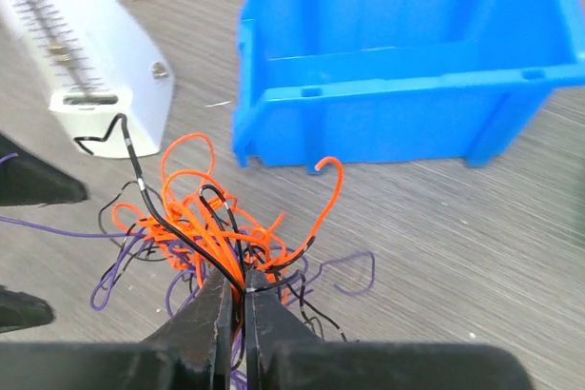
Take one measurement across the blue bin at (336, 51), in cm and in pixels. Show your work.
Real span ≈ 23.0 cm
Opposite edges: (240, 86), (566, 86)
Span in pixels = 566 − 240 = 326 px
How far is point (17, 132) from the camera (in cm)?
45.7
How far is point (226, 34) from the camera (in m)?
0.45
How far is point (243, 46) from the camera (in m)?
0.37
